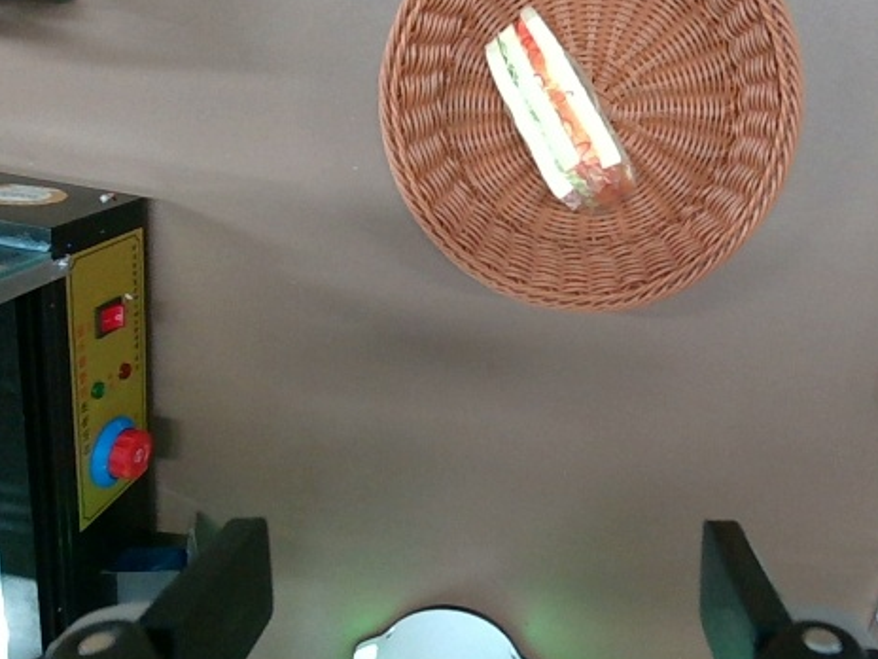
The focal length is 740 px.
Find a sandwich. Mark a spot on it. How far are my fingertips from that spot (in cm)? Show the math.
Where the fingertips would meet: pixel (491, 531), depth ≈ 16.3 cm
Sandwich: pixel (557, 114), depth ≈ 46.8 cm
Forward = object depth - fingertip depth = 46.8 - 16.3 = 30.5 cm
Right of the fingertips ≈ 1.9 cm
Down from the fingertips ≈ -16.8 cm
Straight-line distance = √(forward² + right² + down²) = √(30.5² + 1.9² + (-16.8)²) = 34.9 cm
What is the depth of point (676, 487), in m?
0.662
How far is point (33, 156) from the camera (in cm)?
59.8
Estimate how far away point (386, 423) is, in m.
0.658
